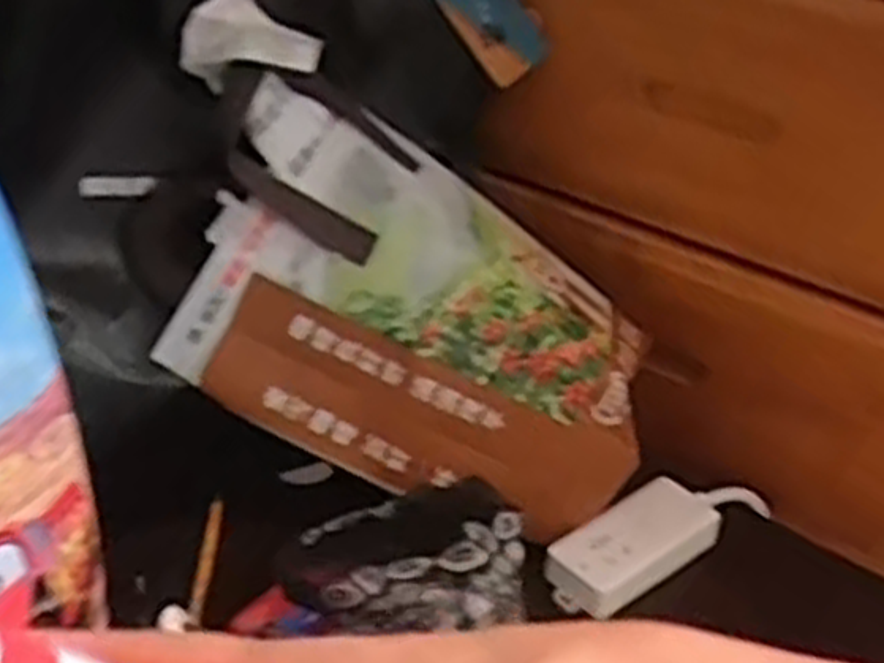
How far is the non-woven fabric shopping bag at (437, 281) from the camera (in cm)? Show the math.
Edge pixels: (222, 211), (633, 473)
Real span ≈ 33.0 cm
Span in the image = √((633 - 222)² + (473 - 211)²) = 487 px
Focal length ≈ 1210 px
Depth = focal length × real span / span in the image = 1210 × 33.0 / 487 = 82.0 cm
